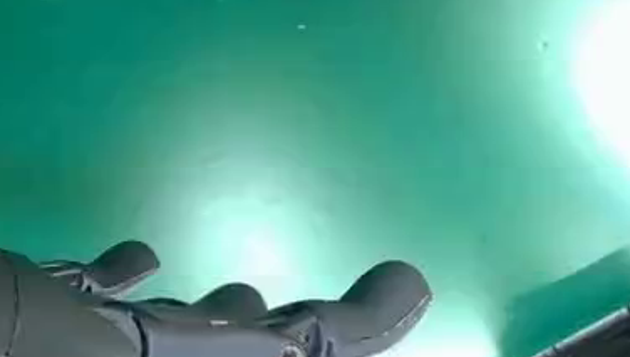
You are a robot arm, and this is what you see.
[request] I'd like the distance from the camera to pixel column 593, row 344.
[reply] about 78.2 cm
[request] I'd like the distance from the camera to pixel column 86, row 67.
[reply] about 22.4 cm
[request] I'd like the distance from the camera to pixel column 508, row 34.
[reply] about 30.3 cm
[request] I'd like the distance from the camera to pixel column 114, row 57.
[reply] about 22.5 cm
